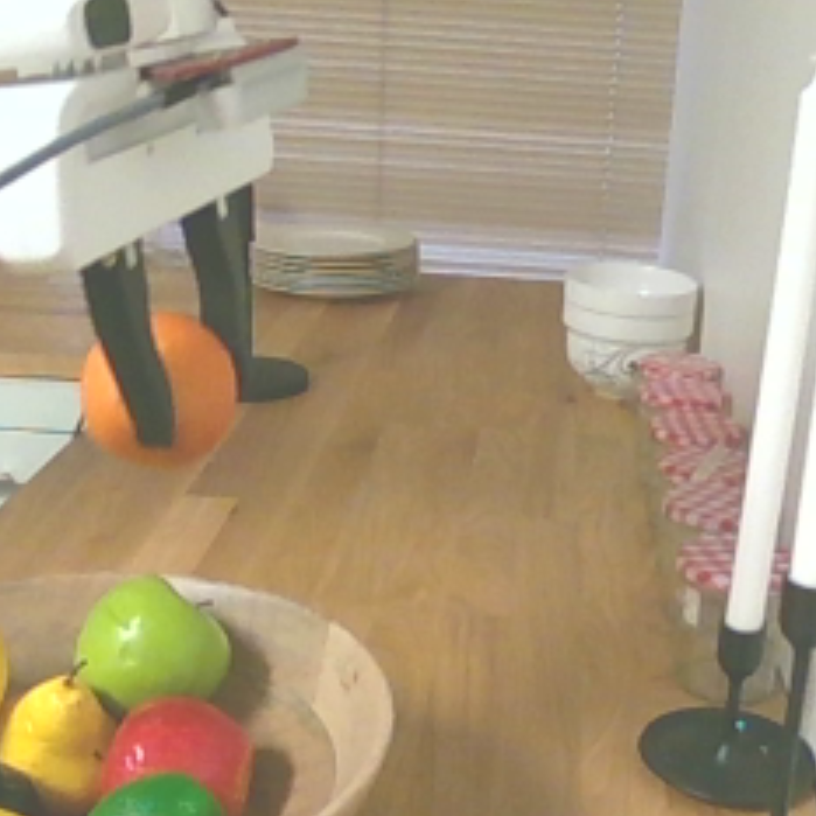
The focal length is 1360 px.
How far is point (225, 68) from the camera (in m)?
0.66
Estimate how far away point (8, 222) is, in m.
0.54
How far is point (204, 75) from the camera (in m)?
0.65
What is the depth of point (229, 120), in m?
0.66
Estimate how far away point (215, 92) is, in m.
0.66
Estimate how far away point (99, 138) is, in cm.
56.8
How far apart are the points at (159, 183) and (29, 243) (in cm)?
8.1
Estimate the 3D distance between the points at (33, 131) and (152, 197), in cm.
7.9
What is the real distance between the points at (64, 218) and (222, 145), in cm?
13.6
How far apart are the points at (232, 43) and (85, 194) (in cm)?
15.0
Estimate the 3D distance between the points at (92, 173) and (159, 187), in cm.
4.9
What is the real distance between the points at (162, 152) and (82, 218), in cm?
7.1
